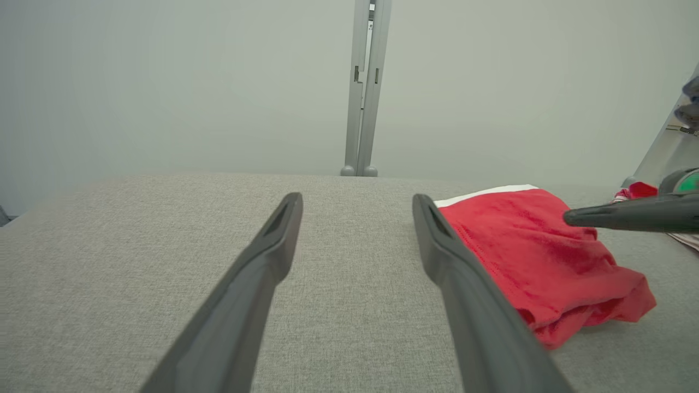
point (496, 266) depth value:
8.4 in
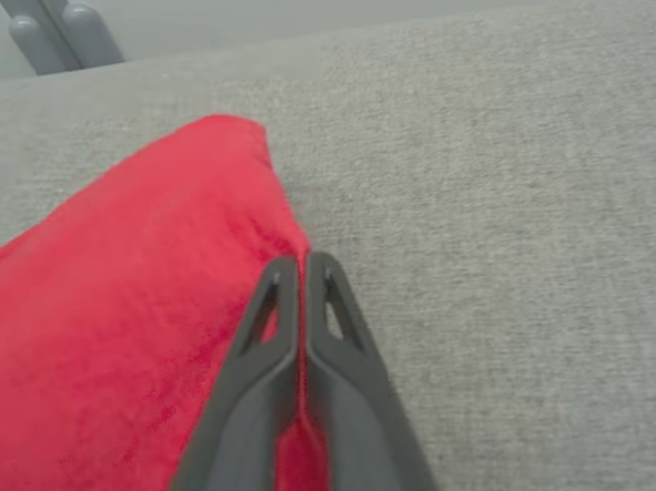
point (417, 80) depth value:
9.0 in
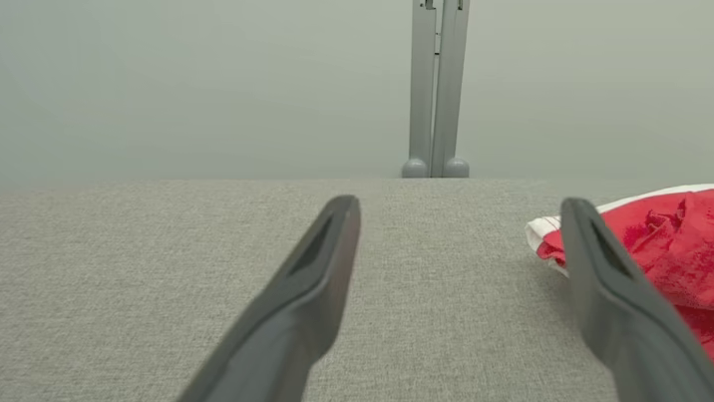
point (37, 319) depth value:
11.7 in
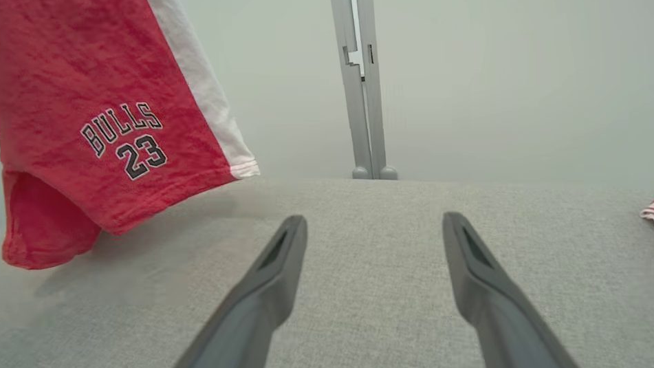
point (419, 188) depth value:
16.1 in
